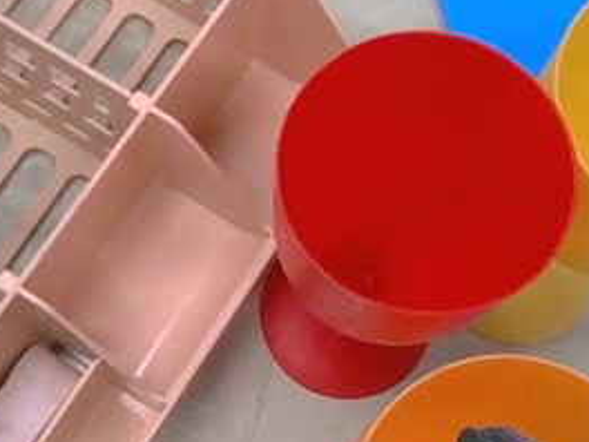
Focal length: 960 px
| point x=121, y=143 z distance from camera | 13 inches |
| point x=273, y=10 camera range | 16 inches |
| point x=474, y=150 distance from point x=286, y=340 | 5 inches |
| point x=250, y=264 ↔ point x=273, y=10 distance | 4 inches |
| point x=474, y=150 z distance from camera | 12 inches |
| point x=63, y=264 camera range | 14 inches |
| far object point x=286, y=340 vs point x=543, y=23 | Point x=543, y=23 |
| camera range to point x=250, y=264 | 15 inches |
